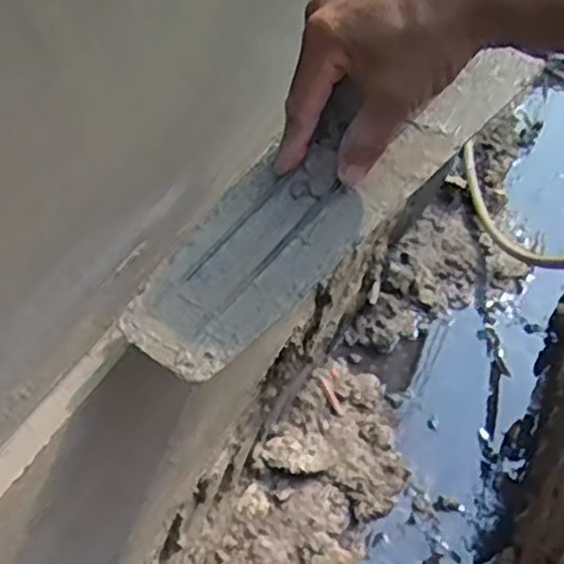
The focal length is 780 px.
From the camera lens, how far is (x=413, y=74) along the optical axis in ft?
1.260

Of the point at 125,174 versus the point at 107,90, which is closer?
the point at 107,90

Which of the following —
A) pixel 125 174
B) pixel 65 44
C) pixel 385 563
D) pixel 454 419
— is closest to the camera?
pixel 65 44

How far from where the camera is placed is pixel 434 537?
1.041m

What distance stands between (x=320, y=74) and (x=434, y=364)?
89.0cm

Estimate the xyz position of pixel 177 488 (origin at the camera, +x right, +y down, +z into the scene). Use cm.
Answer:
(-8.1, 16.0, 60.3)

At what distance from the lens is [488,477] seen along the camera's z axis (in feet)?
3.636

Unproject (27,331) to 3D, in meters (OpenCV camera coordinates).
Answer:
(-0.118, 0.023, 0.362)

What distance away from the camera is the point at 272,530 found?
1.023 m

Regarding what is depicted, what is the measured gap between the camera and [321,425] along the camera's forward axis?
1.118m

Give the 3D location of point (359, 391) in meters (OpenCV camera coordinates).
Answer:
(0.116, 0.165, 1.170)

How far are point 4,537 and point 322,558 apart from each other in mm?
693

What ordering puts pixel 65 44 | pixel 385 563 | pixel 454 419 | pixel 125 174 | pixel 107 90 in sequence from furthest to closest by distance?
pixel 454 419 → pixel 385 563 → pixel 125 174 → pixel 107 90 → pixel 65 44

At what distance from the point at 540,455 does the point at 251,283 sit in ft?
2.404

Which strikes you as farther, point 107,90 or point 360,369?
point 360,369

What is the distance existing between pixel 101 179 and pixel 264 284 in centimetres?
9.8

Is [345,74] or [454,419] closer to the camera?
[345,74]

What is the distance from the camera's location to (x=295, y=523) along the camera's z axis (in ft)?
3.383

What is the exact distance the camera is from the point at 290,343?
73.8 centimetres

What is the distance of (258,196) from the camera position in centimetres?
43.5

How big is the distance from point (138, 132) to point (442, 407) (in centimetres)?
89.7

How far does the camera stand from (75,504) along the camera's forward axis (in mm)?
452

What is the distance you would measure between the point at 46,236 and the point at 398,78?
0.185 m
